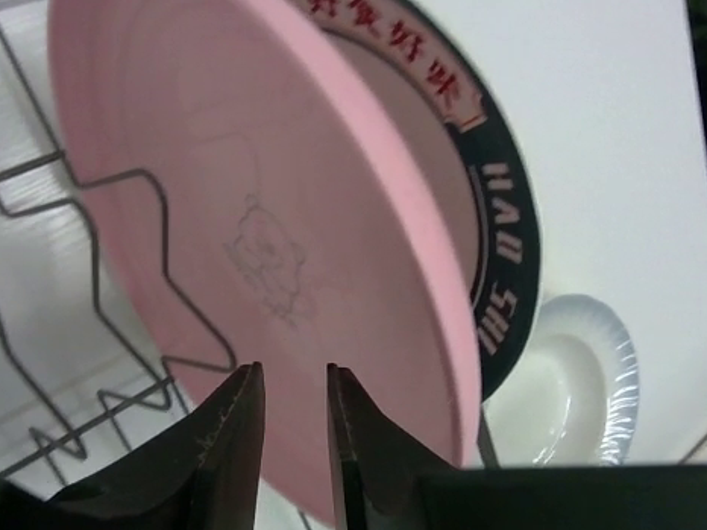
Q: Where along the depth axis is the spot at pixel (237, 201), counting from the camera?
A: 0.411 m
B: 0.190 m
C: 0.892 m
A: B
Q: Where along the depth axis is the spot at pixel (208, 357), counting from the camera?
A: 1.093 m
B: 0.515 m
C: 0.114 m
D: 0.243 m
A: D
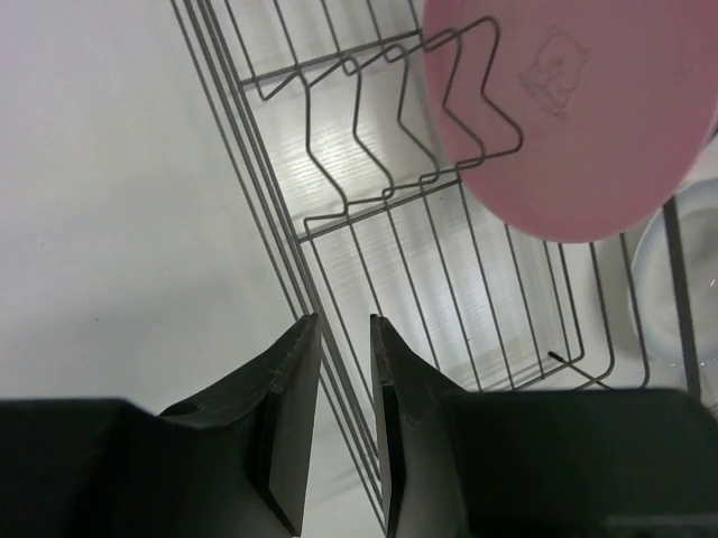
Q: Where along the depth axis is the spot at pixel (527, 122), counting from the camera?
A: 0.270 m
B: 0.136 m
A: A
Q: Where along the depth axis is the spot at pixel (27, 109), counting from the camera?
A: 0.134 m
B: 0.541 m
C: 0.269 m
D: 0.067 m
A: C
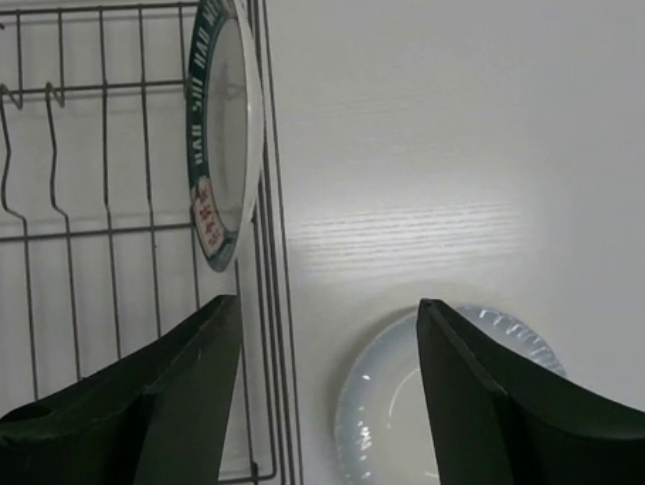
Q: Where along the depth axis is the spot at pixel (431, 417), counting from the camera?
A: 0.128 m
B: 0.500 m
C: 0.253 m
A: A
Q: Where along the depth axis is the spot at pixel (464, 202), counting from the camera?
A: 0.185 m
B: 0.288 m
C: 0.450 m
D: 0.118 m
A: C
